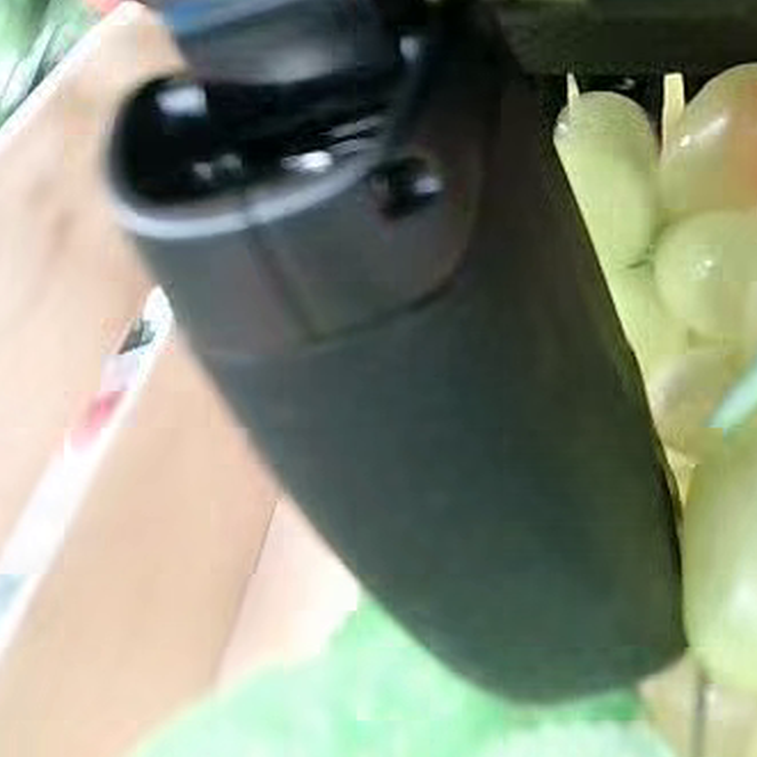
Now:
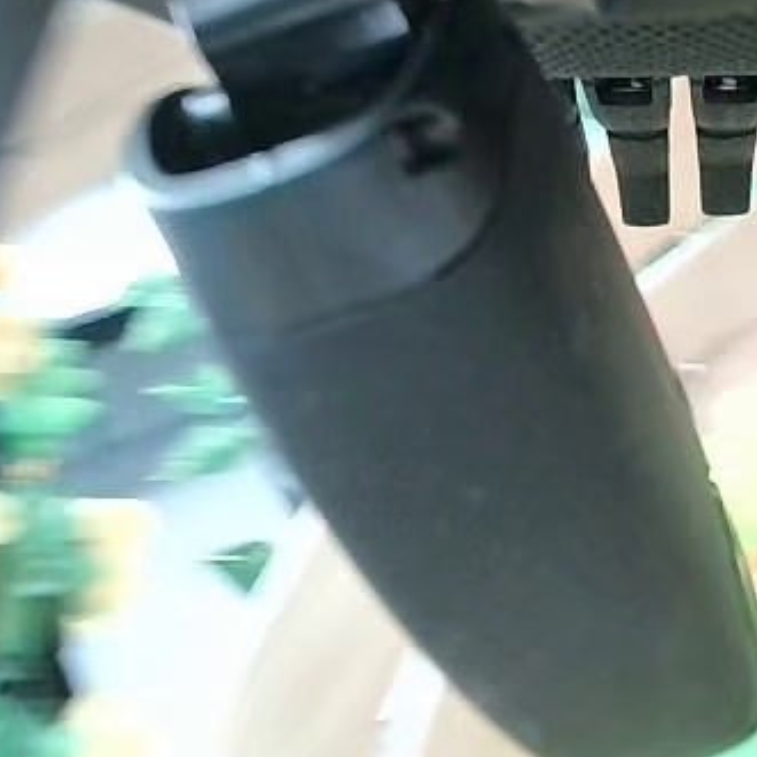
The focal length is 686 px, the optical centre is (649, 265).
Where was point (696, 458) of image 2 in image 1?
moved
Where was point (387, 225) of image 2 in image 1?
moved
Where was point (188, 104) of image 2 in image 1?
on the gripper
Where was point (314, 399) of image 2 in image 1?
on the gripper
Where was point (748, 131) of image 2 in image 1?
moved
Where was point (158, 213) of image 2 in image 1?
on the gripper
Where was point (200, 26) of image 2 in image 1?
on the gripper
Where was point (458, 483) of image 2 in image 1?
on the gripper
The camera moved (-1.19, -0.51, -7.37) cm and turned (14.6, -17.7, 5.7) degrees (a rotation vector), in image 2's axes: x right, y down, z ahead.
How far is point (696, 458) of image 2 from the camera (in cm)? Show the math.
In image 1: it moved, so can't triangulate
Depth by eye ≈ 8.6 cm
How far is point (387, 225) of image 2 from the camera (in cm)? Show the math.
In image 1: it moved, so can't triangulate
Depth by eye ≈ 5.6 cm
